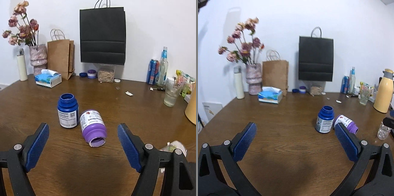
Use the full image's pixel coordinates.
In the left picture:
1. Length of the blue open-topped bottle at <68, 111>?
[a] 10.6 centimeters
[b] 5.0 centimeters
a
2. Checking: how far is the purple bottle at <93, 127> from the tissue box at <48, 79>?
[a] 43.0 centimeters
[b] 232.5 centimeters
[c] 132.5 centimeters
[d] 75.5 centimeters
a
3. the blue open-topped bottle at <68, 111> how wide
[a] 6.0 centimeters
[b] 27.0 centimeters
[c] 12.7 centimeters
a
